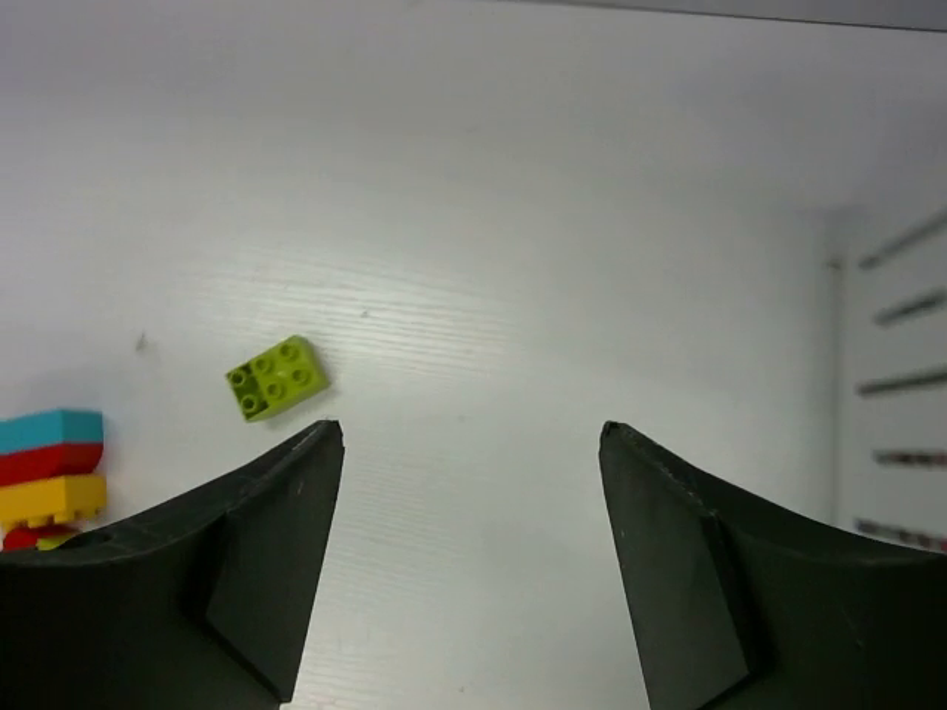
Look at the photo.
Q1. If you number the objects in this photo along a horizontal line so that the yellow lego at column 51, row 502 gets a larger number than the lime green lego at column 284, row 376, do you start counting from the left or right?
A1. right

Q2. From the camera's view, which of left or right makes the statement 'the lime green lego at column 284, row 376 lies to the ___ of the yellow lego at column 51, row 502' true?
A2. right

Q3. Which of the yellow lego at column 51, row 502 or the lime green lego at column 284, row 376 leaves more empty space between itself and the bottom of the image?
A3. the lime green lego

